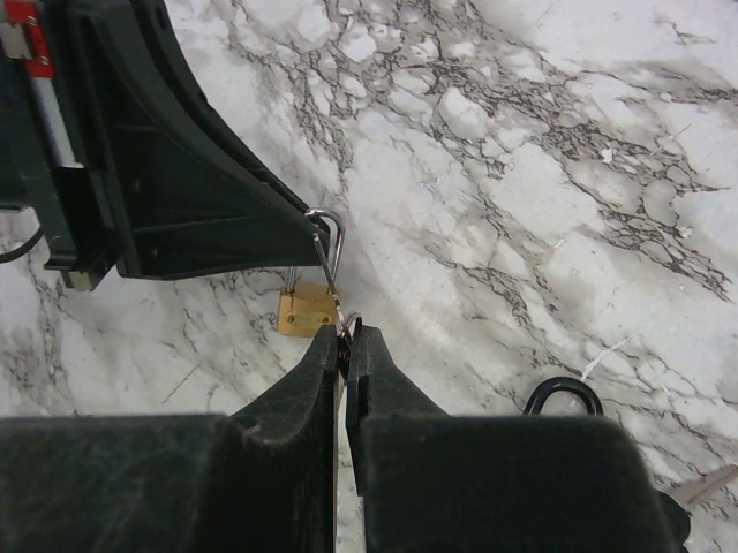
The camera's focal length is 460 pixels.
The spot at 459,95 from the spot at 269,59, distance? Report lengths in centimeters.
about 13.9 cm
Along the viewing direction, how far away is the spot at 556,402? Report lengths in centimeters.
about 21.2 cm
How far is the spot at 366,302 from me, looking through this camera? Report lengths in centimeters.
about 24.8 cm
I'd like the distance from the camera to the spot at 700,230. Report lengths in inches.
about 8.7 in
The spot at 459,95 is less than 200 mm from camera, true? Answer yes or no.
no
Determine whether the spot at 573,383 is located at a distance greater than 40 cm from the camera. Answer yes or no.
no
